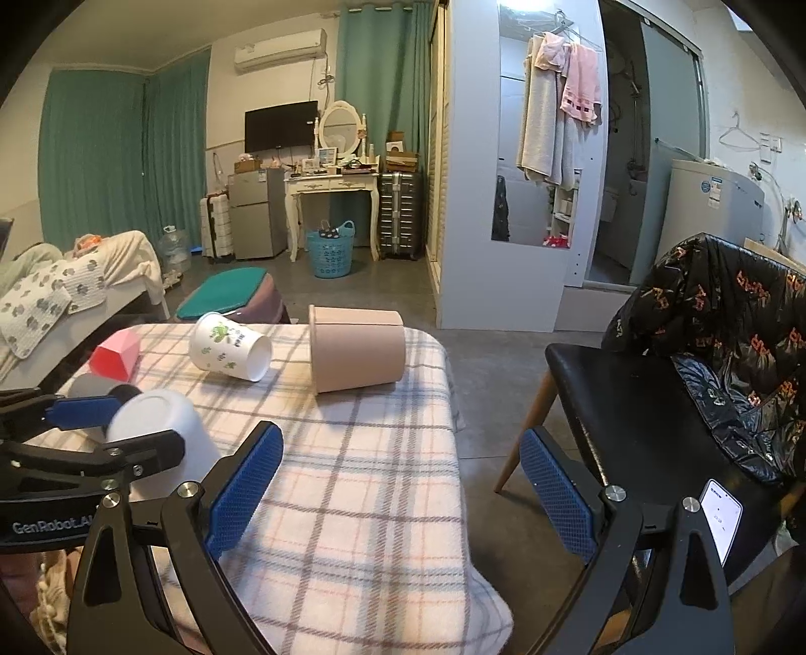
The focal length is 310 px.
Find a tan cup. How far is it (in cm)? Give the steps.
Location: (356, 346)
Opposite edges: (310, 349), (405, 345)
Apparent span = √((405 − 310)² + (349 − 345)²) = 95 px
Physical span ≈ 8.5 cm
Depth = focal length × physical span / apparent span = 310 × 8.5 / 95 = 27.7 cm
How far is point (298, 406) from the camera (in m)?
0.287
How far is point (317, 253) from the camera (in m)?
1.961
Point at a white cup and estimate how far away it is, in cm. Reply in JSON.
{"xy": [225, 346], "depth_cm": 28.8}
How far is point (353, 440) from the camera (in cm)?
25.5
